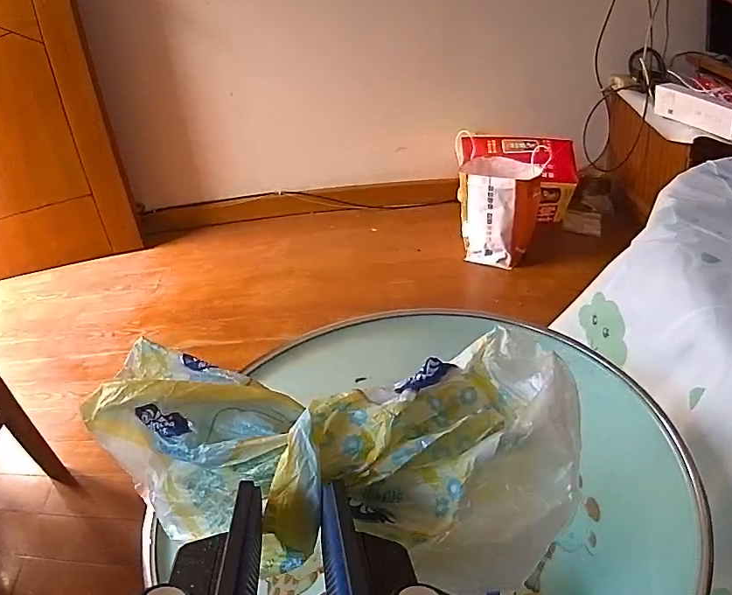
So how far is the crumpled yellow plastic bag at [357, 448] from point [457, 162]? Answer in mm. ~1684 mm
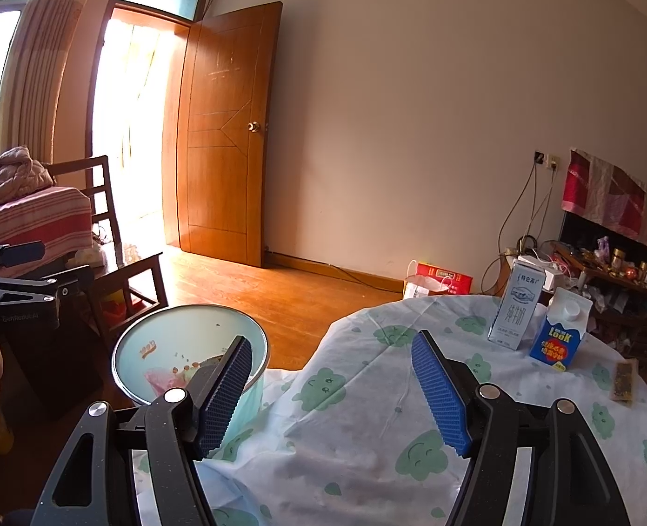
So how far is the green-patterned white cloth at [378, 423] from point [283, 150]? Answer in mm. ~1792 mm
